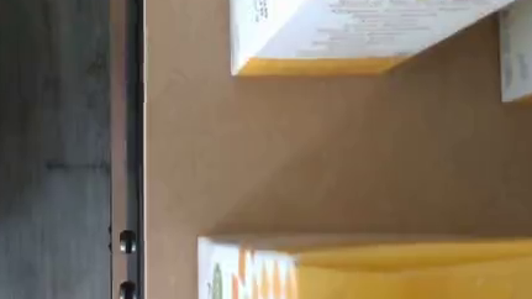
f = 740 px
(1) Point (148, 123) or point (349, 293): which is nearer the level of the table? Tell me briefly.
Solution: Of point (148, 123) and point (349, 293), point (148, 123) is lower.
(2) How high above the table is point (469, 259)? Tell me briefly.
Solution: Measured up from the table, point (469, 259) is at 13.3 cm.
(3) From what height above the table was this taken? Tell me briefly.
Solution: The lens's height over the table is 24.5 cm.
